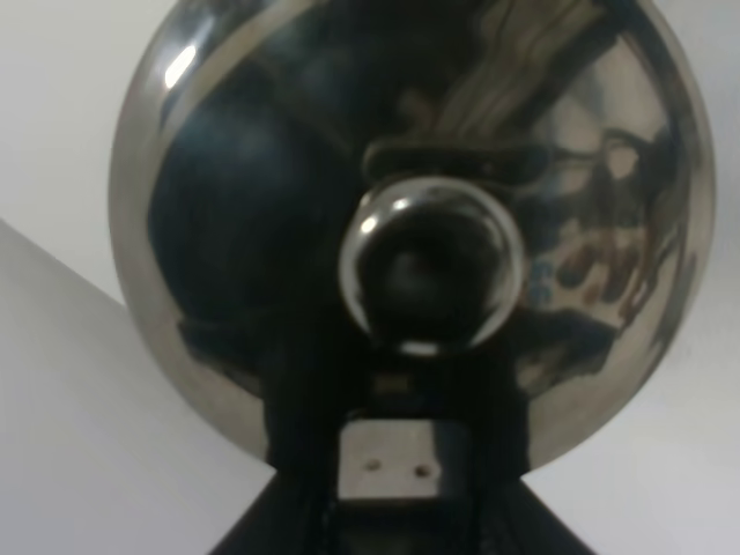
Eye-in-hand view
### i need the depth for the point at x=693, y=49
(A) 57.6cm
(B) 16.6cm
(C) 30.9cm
(B)

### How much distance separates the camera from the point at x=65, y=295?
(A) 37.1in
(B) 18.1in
(B)

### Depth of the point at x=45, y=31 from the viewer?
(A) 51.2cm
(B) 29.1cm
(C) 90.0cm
(B)

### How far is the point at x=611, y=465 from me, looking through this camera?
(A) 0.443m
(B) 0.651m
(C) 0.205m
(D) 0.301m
(D)

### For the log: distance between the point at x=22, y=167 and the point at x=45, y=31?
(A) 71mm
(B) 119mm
(B)

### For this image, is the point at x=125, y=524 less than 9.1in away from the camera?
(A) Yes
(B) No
(B)

